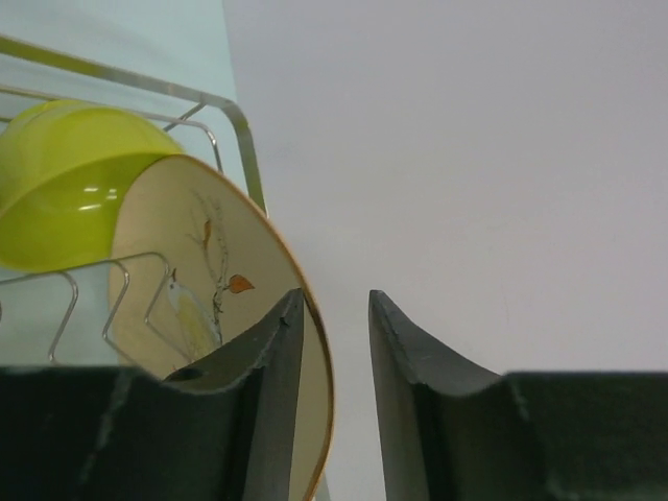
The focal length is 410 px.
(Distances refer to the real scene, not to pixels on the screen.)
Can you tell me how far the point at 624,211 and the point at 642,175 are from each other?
2.9cm

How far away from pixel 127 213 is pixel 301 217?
0.225 m

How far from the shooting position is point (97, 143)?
0.610 ft

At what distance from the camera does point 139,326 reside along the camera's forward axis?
261mm

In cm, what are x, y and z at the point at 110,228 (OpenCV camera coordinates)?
(-13.7, -1.5, 24.3)

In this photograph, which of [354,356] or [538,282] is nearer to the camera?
[538,282]

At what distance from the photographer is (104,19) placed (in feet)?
1.070

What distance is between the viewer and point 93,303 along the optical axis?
28.2cm

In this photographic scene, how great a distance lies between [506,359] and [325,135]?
28.0 cm

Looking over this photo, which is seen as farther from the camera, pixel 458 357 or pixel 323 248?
pixel 323 248

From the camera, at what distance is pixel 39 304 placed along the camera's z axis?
25.2 cm

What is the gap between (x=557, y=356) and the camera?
34.6 cm

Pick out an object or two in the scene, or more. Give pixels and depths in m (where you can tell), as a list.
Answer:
- green bowl (63, 177)
- small tan floral plate (188, 271): 0.218 m

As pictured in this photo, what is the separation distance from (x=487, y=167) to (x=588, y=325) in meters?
0.157

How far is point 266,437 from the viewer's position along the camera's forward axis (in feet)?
0.233

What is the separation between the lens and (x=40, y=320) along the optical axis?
0.826ft

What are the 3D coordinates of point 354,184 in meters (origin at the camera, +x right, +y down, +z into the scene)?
(0.016, -0.070, 0.414)

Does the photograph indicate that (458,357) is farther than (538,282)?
No
